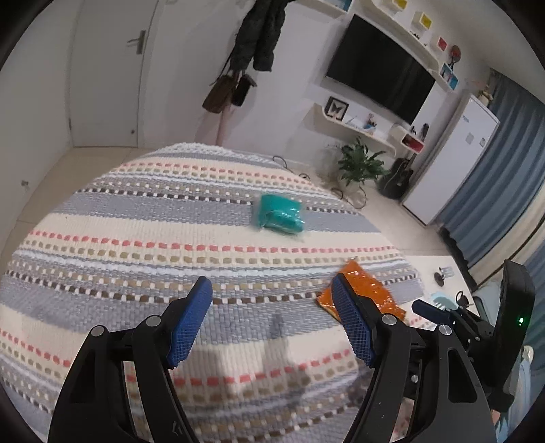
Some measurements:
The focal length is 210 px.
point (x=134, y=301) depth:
141 mm.
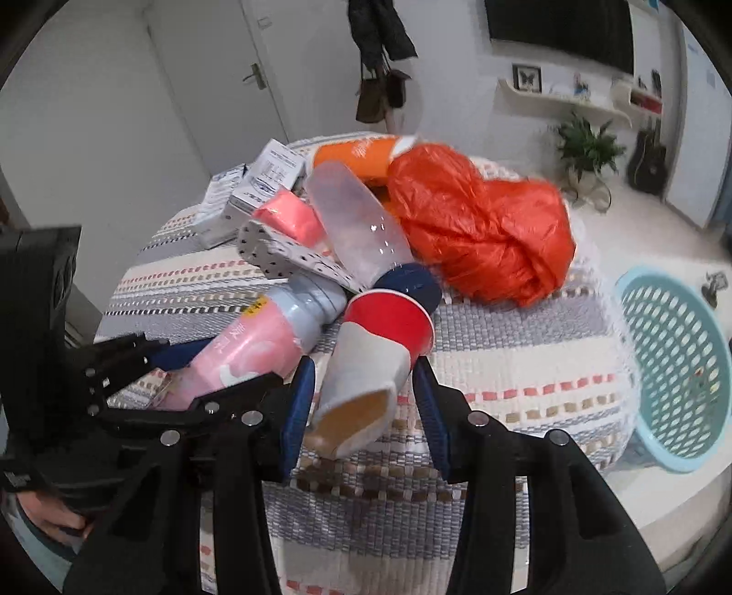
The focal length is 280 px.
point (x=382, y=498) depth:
116 mm.
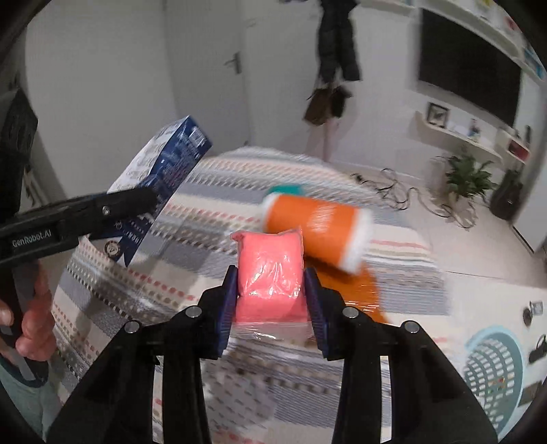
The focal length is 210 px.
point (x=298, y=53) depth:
1152 mm.
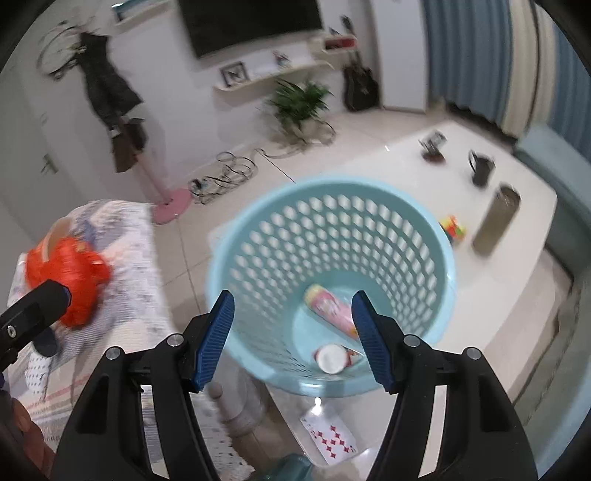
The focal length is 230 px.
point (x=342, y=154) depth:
1484 mm.
